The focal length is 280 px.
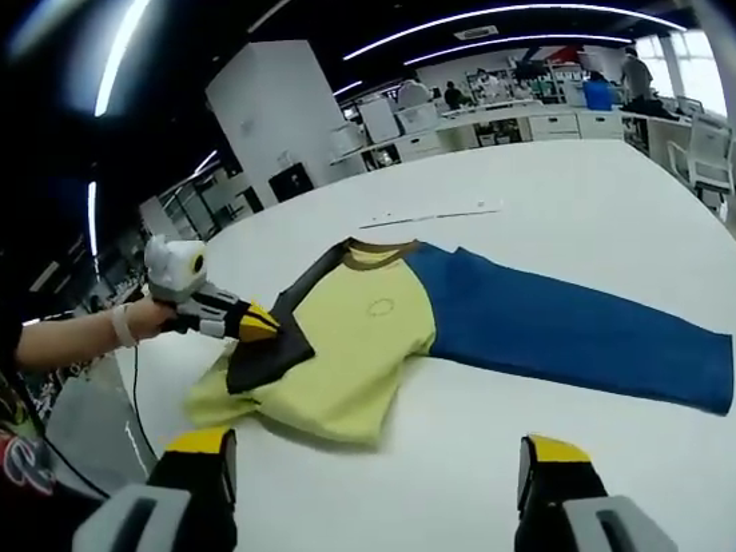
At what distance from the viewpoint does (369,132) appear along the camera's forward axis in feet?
7.691

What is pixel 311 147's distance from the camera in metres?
2.814

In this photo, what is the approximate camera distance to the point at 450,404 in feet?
0.639

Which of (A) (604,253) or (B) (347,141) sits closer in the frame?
(A) (604,253)

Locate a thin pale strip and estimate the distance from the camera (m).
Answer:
(432,214), 0.519 m

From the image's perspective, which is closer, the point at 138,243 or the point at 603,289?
the point at 603,289

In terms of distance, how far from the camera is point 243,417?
0.261 metres

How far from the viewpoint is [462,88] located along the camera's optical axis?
472.0cm

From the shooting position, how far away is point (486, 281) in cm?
29.1

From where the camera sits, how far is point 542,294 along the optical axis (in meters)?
0.245

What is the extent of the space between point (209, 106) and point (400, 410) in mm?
4108

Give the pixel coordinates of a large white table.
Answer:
(572, 190)

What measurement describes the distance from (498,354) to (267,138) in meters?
3.214

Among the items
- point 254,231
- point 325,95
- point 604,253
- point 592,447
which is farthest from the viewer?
point 325,95

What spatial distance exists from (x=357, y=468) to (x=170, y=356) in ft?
1.702

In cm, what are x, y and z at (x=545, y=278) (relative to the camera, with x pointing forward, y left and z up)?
(26.1, -19.1, 0.1)

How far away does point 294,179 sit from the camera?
2647 mm

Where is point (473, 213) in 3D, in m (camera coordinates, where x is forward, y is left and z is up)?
(0.461, -0.183, 0.113)

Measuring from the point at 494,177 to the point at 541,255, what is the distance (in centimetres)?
37.4
